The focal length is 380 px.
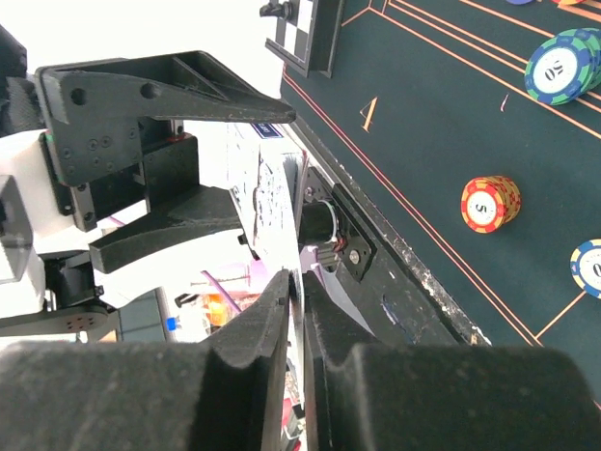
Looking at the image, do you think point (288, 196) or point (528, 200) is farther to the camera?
point (528, 200)

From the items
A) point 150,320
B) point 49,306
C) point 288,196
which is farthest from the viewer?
point 150,320

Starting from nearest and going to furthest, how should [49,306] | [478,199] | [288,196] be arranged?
1. [288,196]
2. [478,199]
3. [49,306]

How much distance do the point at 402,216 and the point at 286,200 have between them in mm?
295

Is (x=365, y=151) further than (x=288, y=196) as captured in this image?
Yes

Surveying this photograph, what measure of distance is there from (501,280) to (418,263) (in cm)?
10.8

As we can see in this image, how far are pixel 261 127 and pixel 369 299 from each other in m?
0.371

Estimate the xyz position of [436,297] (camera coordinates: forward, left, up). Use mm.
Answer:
(410, -148, -79)

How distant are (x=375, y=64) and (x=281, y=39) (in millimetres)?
192

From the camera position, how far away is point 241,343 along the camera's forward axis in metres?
0.078

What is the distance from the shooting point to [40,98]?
17.5 cm

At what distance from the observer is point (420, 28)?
1.200 feet

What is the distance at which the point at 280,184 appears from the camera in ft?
0.556

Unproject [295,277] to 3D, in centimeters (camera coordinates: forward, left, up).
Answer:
(13.5, 0.2, -1.9)

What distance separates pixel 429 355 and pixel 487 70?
13.29 inches

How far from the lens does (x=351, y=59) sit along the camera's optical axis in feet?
1.553

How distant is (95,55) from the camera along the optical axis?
0.566 metres

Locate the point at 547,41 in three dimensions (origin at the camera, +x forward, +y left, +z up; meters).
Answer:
(0.263, -0.173, 0.129)

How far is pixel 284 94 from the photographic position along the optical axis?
2.191 feet

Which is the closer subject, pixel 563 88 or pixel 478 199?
pixel 563 88

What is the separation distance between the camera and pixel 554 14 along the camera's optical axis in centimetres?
25.7

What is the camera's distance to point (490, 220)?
29.5 centimetres

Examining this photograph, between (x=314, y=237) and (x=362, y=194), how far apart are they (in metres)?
0.092
